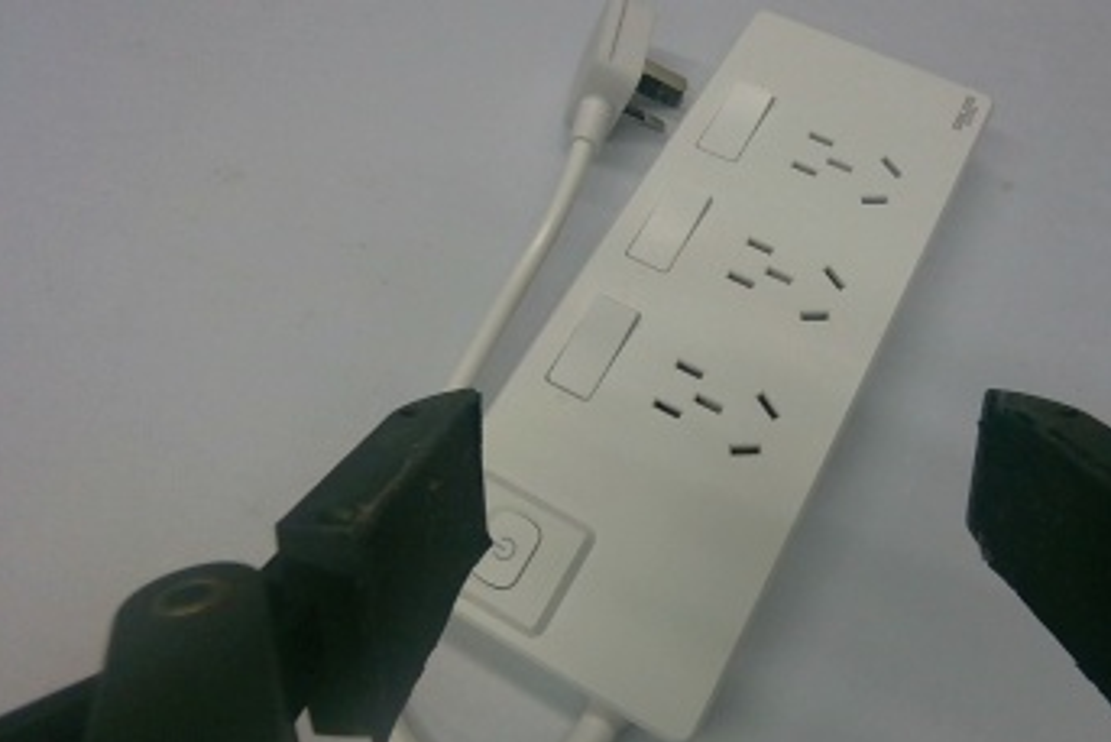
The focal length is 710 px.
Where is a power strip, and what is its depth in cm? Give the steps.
Pixel: (665, 419)
Endpoints: (569, 294), (840, 425)
Size in pixels = √((840 − 569)² + (425 − 294)²) = 301 px
True size ≈ 8.3 cm
Depth = focal length × true size / size in pixels = 710 × 8.3 / 301 = 19.6 cm
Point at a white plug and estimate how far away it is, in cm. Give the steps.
Pixel: (620, 72)
Endpoints: (581, 59), (682, 93)
Size in pixels = √((682 − 581)² + (93 − 59)²) = 107 px
True size ≈ 3.5 cm
Depth = focal length × true size / size in pixels = 710 × 3.5 / 107 = 23.2 cm
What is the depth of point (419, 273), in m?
0.231
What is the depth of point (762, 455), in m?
0.183
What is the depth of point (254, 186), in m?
0.244
